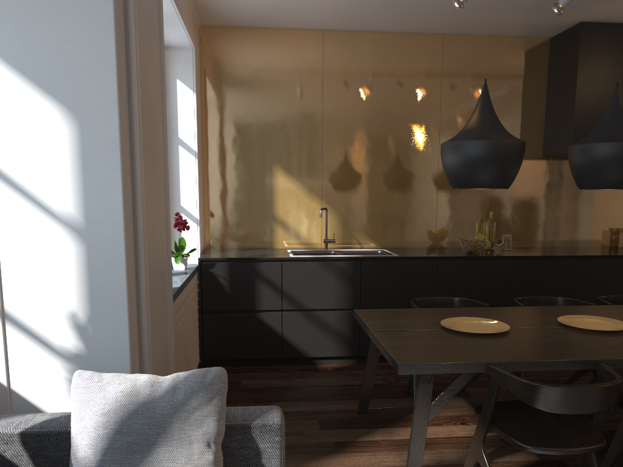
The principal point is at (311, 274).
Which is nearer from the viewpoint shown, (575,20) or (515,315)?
(515,315)

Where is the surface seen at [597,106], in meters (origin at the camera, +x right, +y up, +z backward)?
(2.39, 1.41, -4.51)

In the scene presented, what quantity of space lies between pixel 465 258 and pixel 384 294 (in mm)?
722

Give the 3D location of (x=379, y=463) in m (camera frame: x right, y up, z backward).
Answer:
(0.35, -0.98, -2.79)

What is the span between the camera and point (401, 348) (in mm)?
2477

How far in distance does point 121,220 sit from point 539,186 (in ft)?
13.9

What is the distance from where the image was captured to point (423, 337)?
8.75ft

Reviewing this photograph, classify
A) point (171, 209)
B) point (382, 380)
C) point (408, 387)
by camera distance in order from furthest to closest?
point (171, 209)
point (382, 380)
point (408, 387)

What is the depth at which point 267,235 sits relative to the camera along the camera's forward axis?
4873 mm

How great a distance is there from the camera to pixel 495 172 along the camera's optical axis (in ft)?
8.44

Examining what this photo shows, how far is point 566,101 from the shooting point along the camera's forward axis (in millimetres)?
4615

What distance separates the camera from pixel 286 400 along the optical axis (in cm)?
363

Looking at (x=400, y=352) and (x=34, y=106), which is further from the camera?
(x=400, y=352)

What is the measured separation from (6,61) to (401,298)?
3201mm

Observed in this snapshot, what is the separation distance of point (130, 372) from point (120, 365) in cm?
5

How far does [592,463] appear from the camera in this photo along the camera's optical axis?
7.75ft

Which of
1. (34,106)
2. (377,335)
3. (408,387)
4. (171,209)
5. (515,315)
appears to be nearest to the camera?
(34,106)

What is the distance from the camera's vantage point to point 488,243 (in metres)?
4.54

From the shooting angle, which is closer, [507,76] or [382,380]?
[382,380]

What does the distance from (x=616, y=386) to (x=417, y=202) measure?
311 cm

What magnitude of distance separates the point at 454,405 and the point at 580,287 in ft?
5.78

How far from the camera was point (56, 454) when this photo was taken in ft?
5.53

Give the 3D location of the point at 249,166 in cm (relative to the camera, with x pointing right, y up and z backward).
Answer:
(-55, 95, -477)
